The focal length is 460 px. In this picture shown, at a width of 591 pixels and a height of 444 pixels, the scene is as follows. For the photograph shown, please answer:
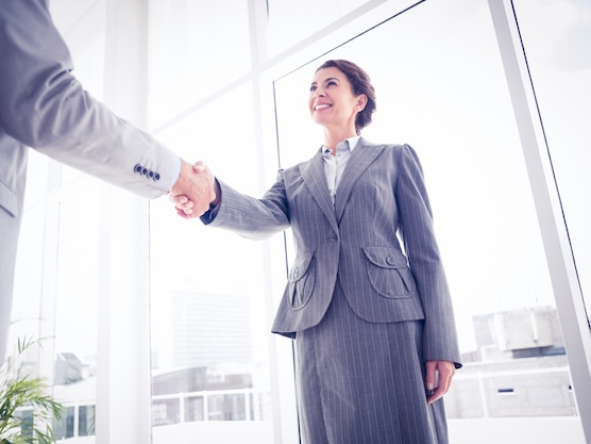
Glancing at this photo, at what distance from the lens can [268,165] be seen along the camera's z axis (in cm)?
251

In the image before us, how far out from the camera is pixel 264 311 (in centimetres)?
236

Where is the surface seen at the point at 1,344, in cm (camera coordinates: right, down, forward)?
(-55, 23, 84)

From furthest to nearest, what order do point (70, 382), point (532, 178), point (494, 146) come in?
point (70, 382) → point (494, 146) → point (532, 178)

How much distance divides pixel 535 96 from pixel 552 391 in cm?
511

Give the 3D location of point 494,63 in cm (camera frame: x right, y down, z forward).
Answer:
(95, -76, 220)

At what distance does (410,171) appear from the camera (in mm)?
1439

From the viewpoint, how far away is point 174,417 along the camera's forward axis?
3.37m

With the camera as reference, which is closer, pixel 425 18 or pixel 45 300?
pixel 425 18

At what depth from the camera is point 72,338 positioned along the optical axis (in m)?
4.09

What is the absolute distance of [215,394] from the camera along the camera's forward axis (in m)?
7.32

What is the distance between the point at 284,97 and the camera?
2.69 metres

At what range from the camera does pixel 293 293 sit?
4.56ft

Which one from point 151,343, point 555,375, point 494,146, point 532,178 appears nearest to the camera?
point 532,178

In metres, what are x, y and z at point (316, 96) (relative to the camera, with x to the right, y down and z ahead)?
(0.08, -0.46, 1.69)

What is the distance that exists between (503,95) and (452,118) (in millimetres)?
418

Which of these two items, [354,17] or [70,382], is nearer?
[354,17]

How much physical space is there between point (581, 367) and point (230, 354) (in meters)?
3.07

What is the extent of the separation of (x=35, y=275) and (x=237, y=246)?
266 centimetres

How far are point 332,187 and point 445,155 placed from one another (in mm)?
1062

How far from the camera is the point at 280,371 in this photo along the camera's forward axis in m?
2.22

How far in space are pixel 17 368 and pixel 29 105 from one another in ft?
13.7

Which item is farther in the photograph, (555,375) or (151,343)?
(555,375)
